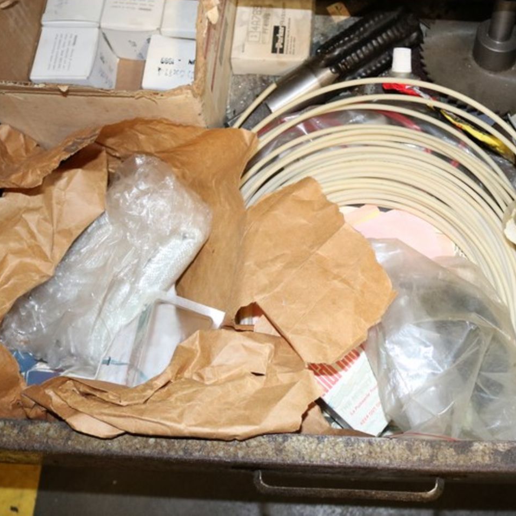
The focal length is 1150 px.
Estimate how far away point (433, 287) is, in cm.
84.0
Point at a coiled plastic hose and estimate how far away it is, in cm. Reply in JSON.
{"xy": [427, 193], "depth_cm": 90.2}
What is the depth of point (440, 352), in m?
0.817
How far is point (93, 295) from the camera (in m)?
0.808
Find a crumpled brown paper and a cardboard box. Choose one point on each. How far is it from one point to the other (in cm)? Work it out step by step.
Crumpled brown paper: at (196, 391), depth: about 70.4 cm
Cardboard box: at (81, 101), depth: about 78.7 cm
Difference in the image plane: about 20.3 cm
Depth difference = 78.7 - 70.4 = 8.3 cm
Straight-line distance = sqrt(difference in the image plane^2 + depth difference^2) = sqrt(20.3^2 + 8.3^2) = 21.9 cm
